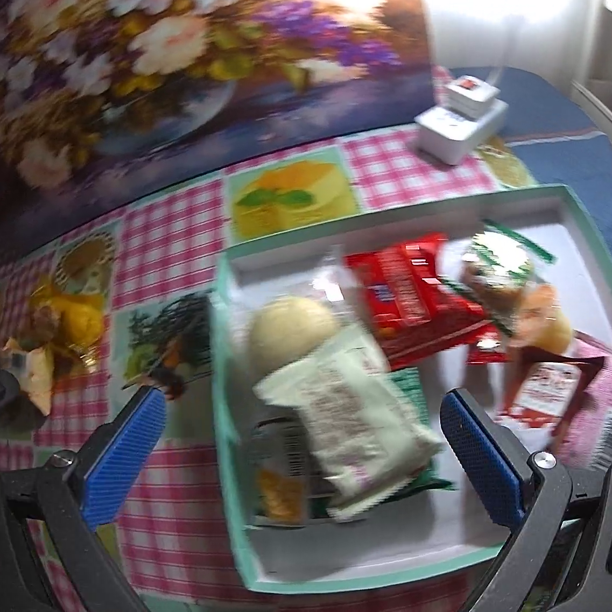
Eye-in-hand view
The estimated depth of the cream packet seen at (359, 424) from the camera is 0.146 m.
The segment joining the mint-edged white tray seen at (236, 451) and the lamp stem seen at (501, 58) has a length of 0.570 m.
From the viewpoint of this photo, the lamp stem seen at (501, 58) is 0.326 m away.
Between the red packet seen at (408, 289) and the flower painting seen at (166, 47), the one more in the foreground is the red packet.
